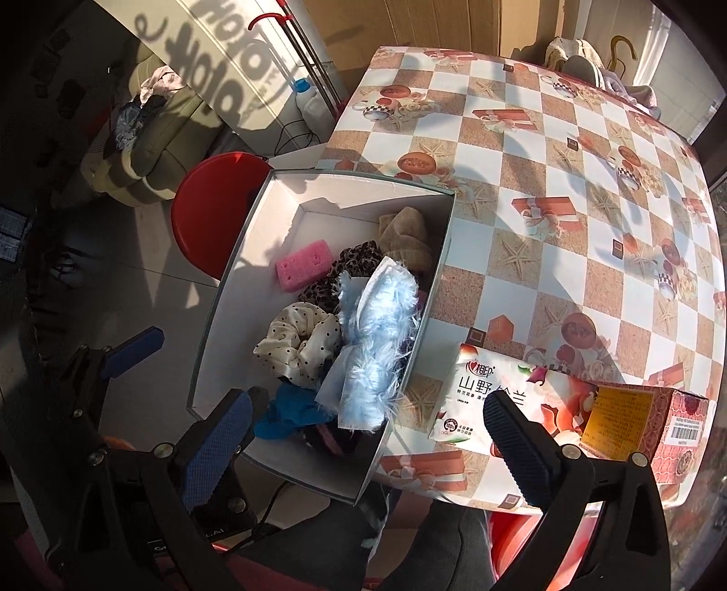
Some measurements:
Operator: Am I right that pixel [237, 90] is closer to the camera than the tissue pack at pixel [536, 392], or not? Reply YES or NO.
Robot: NO.
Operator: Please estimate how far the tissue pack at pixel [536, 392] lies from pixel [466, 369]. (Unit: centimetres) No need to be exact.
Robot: 7 centimetres.
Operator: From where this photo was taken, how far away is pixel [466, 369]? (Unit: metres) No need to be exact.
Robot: 0.23 metres.
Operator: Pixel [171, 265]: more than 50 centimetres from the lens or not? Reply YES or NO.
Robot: YES.
